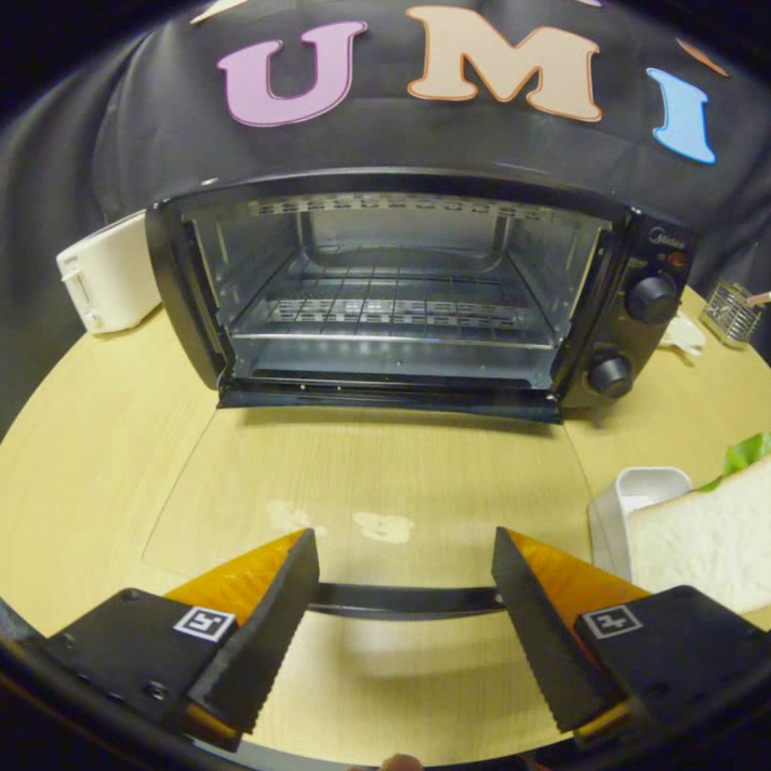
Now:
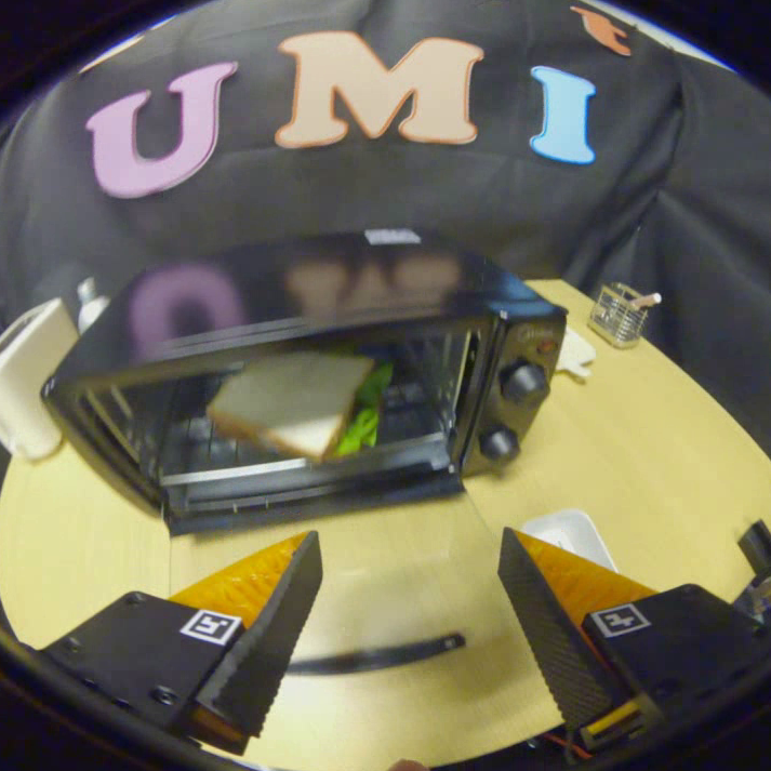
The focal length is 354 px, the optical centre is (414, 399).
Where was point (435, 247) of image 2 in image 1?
[564, 177]
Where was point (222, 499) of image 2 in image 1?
[292, 374]
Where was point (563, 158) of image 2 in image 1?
[686, 153]
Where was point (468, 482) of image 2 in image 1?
[563, 420]
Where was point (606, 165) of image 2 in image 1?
[726, 170]
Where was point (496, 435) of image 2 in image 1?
[608, 362]
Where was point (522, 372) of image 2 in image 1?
[649, 282]
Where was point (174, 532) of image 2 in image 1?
[224, 403]
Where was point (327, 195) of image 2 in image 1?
[460, 147]
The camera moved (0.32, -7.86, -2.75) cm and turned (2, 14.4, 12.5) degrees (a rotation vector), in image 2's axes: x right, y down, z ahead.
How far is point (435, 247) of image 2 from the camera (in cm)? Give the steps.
Match in image 1: (564, 177)
Lens distortion: too large to triangulate
Estimated depth ≈ 29.5 cm
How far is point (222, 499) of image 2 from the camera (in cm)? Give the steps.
Match in image 1: (292, 374)
Lens distortion: too large to triangulate
Estimated depth ≈ 25.4 cm
